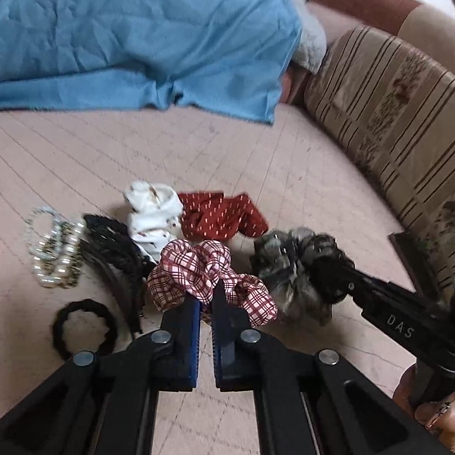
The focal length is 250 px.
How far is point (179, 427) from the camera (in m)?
0.143
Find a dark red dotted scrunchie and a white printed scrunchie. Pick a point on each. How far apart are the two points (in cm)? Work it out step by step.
Dark red dotted scrunchie: at (221, 216), depth ≈ 22.1 cm
White printed scrunchie: at (153, 214), depth ≈ 19.7 cm
Offset in the image plane ≈ 5.5 cm
Depth offset = 22.1 − 19.7 = 2.4 cm
Total distance = √(offset in the image plane² + depth offset²) = √(5.5² + 2.4²) = 6.0 cm
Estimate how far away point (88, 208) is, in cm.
24.7
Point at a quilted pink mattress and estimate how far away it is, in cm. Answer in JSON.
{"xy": [249, 152], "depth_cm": 39.4}
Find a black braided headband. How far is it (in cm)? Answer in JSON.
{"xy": [117, 259], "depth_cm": 19.3}
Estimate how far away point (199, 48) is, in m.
0.410
